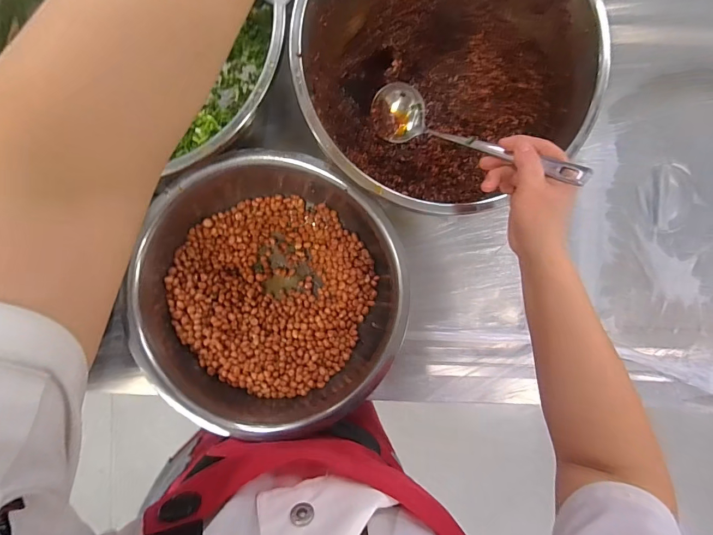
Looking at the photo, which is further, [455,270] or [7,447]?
[455,270]

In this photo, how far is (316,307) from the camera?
0.560m

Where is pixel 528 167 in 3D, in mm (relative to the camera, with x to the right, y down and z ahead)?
(150, -87, 329)

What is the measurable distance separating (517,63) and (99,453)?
1565mm

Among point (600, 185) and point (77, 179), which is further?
point (600, 185)

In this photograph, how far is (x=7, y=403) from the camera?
5.44 inches

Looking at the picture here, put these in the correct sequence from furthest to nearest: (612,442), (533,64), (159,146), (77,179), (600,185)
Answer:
(600,185)
(533,64)
(612,442)
(159,146)
(77,179)

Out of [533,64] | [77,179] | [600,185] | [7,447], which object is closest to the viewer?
[7,447]

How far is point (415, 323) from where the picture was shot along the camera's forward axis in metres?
0.593

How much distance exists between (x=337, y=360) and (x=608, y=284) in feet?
1.427

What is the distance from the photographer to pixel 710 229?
0.591 m

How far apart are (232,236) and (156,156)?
35.3cm

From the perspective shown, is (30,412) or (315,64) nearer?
(30,412)

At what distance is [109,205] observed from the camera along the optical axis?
19.2 cm

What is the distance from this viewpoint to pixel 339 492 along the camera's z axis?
23.3 cm

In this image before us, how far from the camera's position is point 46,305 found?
0.168 metres

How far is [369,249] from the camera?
0.540 m

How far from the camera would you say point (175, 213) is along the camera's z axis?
0.522m

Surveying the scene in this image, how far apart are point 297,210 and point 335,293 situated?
0.444 feet

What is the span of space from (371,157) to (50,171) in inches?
15.86

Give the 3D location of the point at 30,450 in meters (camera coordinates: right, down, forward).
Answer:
(-0.124, 0.070, 0.144)

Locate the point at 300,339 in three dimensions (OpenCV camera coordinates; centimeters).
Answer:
(-8.1, 10.4, 54.4)

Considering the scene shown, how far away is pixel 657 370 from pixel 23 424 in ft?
2.387
